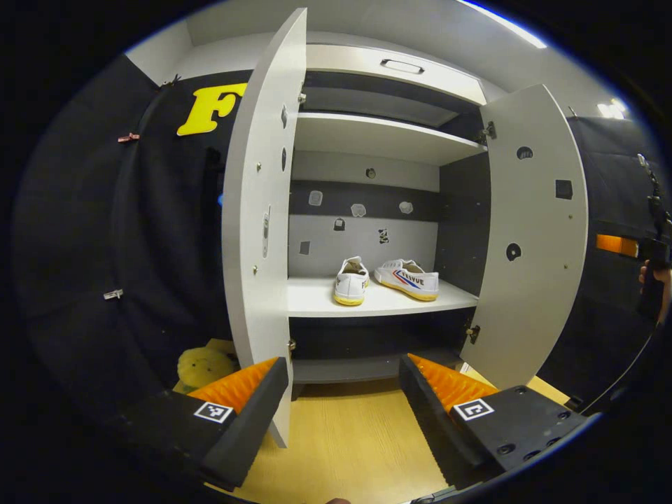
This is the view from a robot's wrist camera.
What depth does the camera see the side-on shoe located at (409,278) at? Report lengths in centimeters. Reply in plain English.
Relative to the camera, the side-on shoe located at (409,278) sits at a depth of 51.6 centimeters.

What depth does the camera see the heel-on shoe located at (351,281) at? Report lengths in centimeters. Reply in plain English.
Relative to the camera, the heel-on shoe located at (351,281) sits at a depth of 46.9 centimeters.

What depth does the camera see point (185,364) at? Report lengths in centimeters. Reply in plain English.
Relative to the camera, point (185,364) sits at a depth of 45.4 centimeters.

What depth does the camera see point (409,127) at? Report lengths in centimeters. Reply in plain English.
Relative to the camera, point (409,127) sits at a depth of 42.8 centimeters.

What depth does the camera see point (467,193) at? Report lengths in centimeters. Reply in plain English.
Relative to the camera, point (467,193) sits at a depth of 52.4 centimeters.

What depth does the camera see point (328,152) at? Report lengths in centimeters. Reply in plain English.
Relative to the camera, point (328,152) sits at a depth of 63.9 centimeters.

